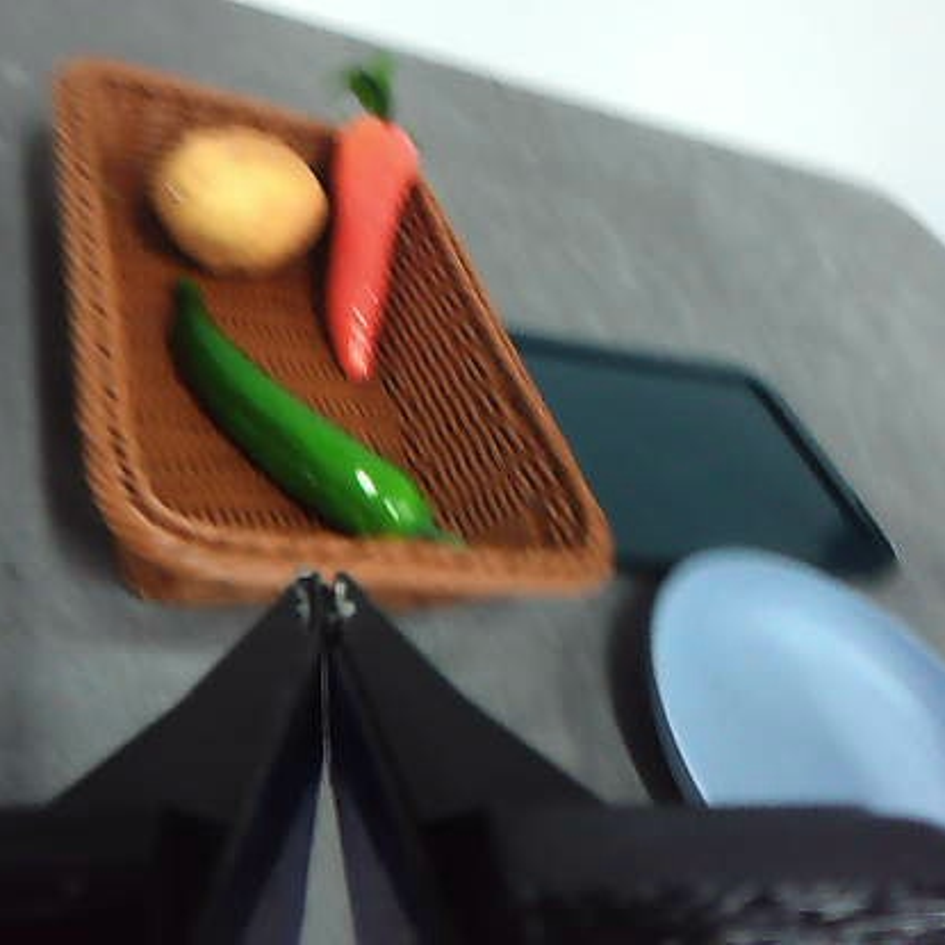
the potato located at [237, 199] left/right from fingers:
3.8 cm left
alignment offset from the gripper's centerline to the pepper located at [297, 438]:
1.1 cm left, 7.6 cm down
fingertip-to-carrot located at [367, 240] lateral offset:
1.9 cm right
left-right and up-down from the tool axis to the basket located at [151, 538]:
5.0 cm left, 6.7 cm down
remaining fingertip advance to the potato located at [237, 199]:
33.8 cm
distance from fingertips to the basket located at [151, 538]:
17.4 cm
